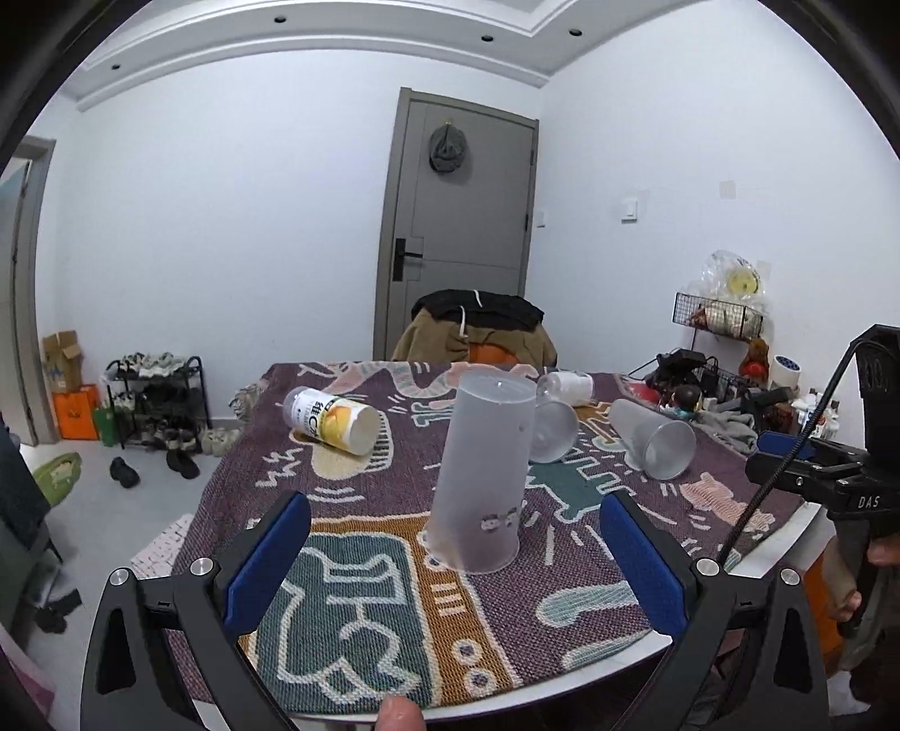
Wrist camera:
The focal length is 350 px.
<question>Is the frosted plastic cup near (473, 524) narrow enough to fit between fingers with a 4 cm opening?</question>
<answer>No</answer>
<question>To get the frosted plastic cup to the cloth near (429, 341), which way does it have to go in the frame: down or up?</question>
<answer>up</answer>
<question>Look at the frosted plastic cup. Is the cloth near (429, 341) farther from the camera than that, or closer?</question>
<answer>farther</answer>
